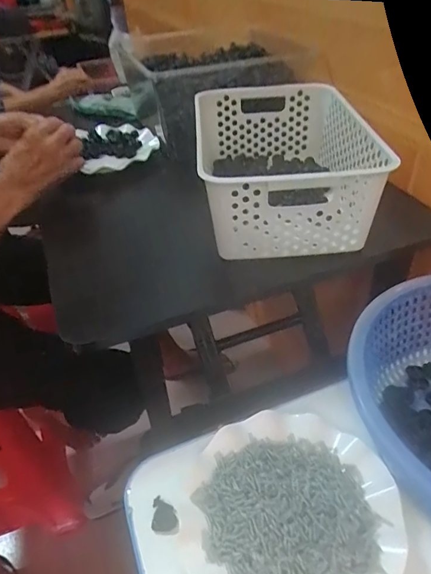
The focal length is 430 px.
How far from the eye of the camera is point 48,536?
935 mm

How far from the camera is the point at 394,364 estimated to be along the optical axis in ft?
1.61

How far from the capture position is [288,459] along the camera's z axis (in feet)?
1.31

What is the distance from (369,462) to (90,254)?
0.57m

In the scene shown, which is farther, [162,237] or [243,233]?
[162,237]

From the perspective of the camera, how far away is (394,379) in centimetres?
48.4

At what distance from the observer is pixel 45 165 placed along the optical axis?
607 millimetres

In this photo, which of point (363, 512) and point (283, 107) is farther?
point (283, 107)

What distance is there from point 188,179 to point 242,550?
1.986 feet

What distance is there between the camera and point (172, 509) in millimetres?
389

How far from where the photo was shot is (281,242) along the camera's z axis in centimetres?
49.0

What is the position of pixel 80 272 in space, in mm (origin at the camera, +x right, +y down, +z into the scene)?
(-254, -27, 802)

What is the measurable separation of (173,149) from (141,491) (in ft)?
1.84

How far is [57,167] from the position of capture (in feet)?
2.06

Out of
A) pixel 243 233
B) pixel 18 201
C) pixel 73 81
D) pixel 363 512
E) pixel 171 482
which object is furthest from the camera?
pixel 73 81

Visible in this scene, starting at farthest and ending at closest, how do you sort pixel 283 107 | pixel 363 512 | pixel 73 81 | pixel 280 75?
pixel 73 81 → pixel 280 75 → pixel 283 107 → pixel 363 512

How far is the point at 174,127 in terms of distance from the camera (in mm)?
744

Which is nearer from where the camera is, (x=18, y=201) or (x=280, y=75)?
(x=18, y=201)

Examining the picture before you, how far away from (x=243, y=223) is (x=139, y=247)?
1.246 ft

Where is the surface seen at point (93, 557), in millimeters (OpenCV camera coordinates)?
(-263, 580, 914)

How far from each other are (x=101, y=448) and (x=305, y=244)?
0.85 metres

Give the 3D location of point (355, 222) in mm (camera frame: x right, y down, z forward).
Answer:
(156, -72, 474)

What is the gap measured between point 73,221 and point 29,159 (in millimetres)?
128
